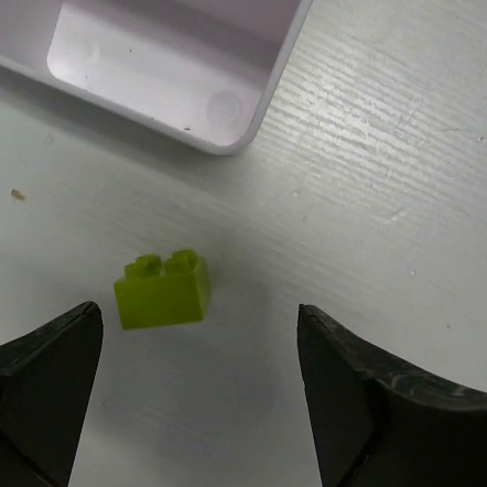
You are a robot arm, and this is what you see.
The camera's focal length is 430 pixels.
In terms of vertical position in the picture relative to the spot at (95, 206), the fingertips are further down.
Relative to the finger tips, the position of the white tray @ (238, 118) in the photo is higher.
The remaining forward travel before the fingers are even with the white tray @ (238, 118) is 7.4 cm.
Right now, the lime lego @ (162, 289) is 2.0 cm from the gripper tips.
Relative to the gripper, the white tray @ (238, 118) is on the right.
